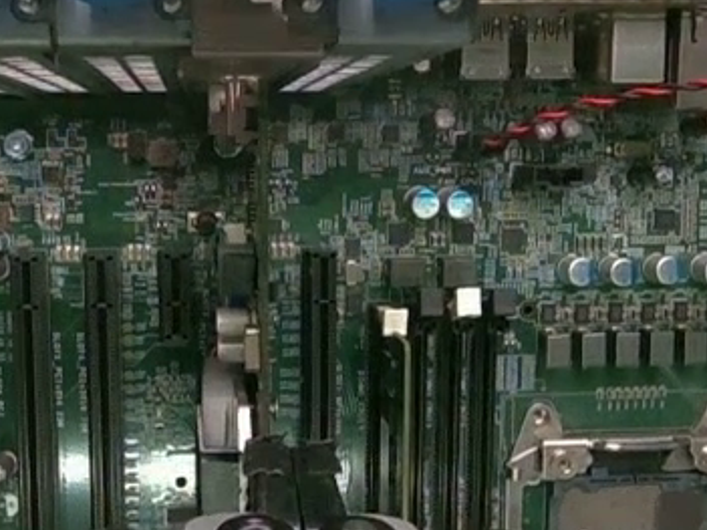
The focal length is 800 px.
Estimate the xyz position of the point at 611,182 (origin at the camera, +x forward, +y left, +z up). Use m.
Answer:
(0.243, -0.074, 0.025)

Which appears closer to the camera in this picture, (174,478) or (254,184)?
(254,184)

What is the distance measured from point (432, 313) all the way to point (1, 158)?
126mm

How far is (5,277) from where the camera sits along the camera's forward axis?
21.1 centimetres

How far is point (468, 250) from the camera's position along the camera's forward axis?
23.8 cm

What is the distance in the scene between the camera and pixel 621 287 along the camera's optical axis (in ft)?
0.812

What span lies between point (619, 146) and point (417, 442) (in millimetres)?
104

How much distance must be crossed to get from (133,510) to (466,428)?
0.329 feet

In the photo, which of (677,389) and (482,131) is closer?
(482,131)

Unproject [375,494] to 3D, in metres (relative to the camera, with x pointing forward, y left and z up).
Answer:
(0.241, -0.006, -0.067)

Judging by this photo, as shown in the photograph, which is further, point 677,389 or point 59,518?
point 677,389

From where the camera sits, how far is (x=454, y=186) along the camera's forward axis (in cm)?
23.4

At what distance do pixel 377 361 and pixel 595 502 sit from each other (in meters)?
0.081

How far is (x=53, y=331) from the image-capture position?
217 mm

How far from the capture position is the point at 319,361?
0.757 ft

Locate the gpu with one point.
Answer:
(234, 365)

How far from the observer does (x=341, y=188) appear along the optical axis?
228 mm

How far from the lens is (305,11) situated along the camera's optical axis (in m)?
0.114

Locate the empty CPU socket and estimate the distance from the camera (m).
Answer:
(631, 494), 0.257 m
